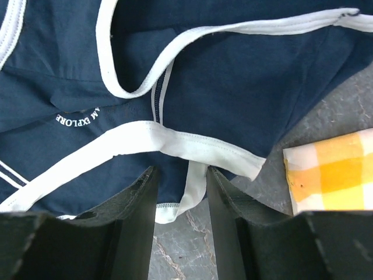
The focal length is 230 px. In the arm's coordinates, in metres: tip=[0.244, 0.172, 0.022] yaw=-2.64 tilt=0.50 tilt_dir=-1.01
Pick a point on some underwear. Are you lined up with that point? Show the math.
Underwear: at (233, 87)
Going straight down, the gripper lands at: (183, 167)
Error right in the picture ≈ 0.029 m
Error up in the picture ≈ 0.053 m
Picture right, in the arm's axes = (cos(yaw), sin(yaw)) = (cos(-2.64), sin(-2.64)) = (-0.877, -0.481)
Picture up, in the arm's axes = (-sin(yaw), cos(yaw)) = (0.481, -0.877)
Move = error right × picture right + error up × picture up = 0.029 × (-0.877, -0.481) + 0.053 × (0.481, -0.877) = (0.000, -0.060) m
Goal = tip + move = (0.244, 0.172) + (0.000, -0.060) = (0.244, 0.112) m
Distance to move = √(0.000² + (-0.060)²) = 0.060 m
Lined up (within 0.02 m)? 0.060 ≥ 0.02, so no
